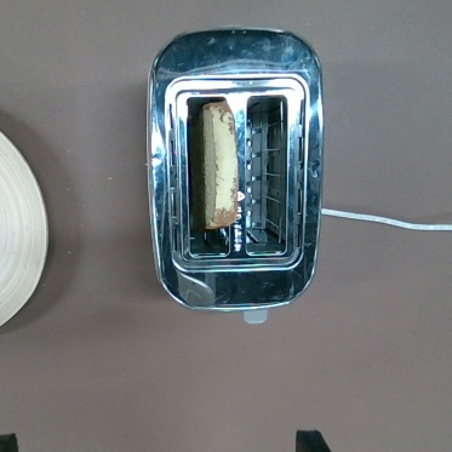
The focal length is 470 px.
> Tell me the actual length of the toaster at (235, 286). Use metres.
Looks like 0.24 m.
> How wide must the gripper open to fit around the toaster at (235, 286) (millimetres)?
Best guess: 155 mm.
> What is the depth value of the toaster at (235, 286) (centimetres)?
44 cm.
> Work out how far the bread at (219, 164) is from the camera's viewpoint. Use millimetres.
Maybe 372 mm.
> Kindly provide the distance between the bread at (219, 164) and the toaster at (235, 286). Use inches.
approx 5 in
